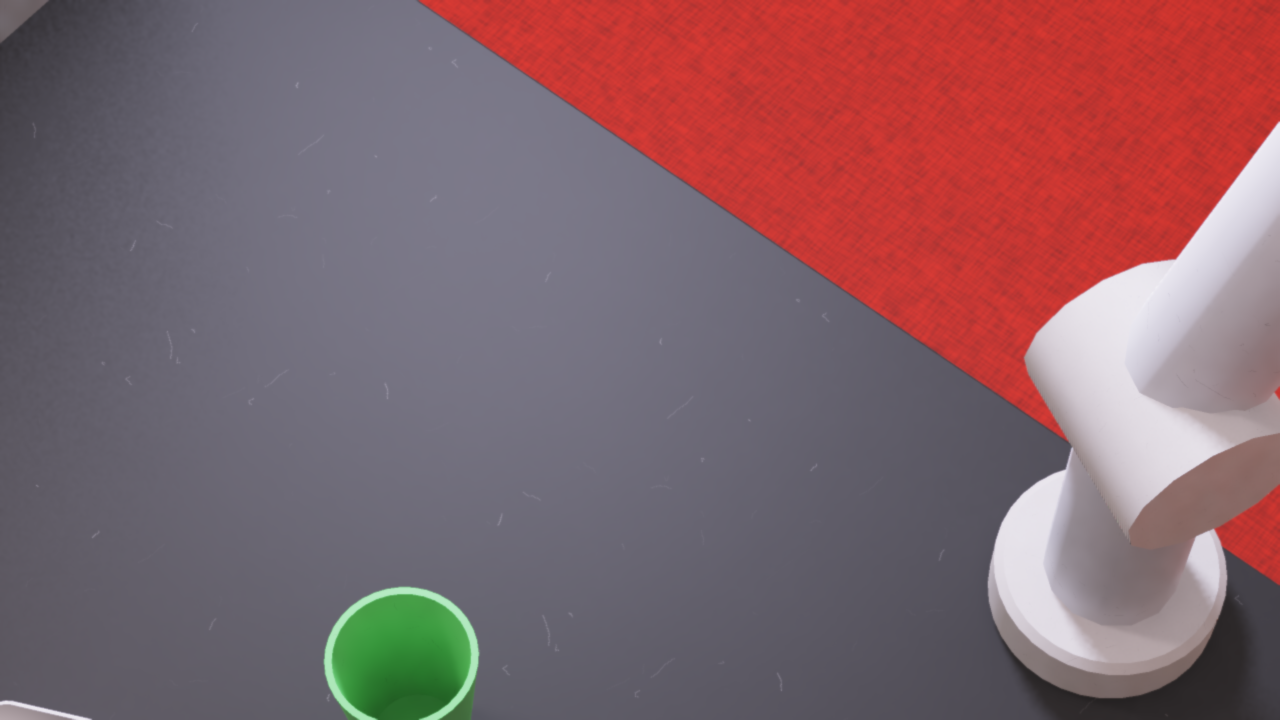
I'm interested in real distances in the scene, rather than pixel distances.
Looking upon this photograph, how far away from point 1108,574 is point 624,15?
1.184 m

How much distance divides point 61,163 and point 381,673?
0.347m

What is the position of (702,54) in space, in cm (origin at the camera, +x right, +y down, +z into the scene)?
(5.1, -24.9, 232.4)

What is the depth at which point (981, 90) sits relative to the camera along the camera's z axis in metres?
2.305

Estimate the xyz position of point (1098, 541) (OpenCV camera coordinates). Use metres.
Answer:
(0.197, 0.078, 1.222)

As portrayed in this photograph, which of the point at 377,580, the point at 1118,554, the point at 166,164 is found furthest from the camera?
the point at 166,164

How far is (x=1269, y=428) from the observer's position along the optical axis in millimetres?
1122

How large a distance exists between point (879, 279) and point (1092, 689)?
0.947 meters

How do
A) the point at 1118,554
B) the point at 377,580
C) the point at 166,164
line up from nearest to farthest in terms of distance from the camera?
the point at 1118,554 → the point at 377,580 → the point at 166,164

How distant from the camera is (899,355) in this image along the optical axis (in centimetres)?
139.5

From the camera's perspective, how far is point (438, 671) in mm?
1282

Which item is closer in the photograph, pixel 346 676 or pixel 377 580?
pixel 346 676

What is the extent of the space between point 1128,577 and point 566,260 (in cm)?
34.1

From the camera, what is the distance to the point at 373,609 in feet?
4.055

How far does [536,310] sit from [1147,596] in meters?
0.338

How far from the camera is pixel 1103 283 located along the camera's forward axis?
1.150 metres

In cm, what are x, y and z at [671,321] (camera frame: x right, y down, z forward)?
(1.6, -1.9, 140.5)

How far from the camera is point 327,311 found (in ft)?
4.624

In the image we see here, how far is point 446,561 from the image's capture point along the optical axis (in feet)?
4.403

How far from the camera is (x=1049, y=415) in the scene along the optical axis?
7.082 ft

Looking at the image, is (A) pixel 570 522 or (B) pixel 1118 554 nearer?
(B) pixel 1118 554

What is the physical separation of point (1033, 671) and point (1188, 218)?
3.288 ft

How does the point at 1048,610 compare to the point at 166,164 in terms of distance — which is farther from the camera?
the point at 166,164
